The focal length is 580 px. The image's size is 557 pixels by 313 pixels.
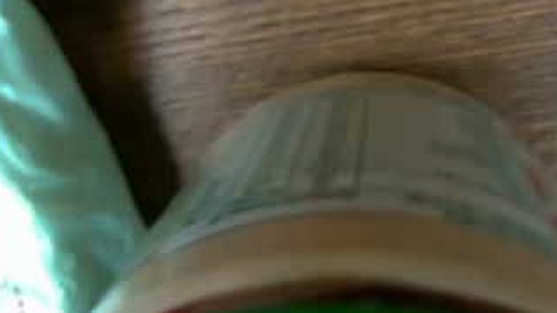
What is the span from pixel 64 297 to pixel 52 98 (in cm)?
3.2

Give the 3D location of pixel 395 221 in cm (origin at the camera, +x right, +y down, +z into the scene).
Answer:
(1.2, 0.7, 5.7)

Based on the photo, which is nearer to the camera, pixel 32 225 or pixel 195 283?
pixel 195 283

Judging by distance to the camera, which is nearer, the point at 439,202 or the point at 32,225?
the point at 439,202

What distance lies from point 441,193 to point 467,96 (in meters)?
0.04

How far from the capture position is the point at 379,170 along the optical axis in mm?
66

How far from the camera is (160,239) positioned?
75 millimetres

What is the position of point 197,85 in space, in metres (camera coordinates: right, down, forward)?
(-0.014, -0.012, 0.103)

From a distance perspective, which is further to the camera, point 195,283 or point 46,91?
point 46,91

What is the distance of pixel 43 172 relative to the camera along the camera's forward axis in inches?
3.60

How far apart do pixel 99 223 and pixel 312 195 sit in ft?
0.16

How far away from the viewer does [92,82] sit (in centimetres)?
10.6

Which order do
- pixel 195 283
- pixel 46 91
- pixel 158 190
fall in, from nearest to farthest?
pixel 195 283 < pixel 46 91 < pixel 158 190

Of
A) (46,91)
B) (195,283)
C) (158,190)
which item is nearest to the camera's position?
(195,283)

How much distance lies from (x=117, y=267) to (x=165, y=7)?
0.04 metres

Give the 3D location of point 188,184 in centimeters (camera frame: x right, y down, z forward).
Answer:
(-1.4, 0.5, 9.8)

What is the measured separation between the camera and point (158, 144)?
109 mm

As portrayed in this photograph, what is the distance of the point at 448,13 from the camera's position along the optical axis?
0.09m

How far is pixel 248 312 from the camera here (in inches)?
2.01

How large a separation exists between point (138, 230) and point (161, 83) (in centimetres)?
2.6

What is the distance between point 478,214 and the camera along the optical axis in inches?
2.37

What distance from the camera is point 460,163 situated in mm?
70
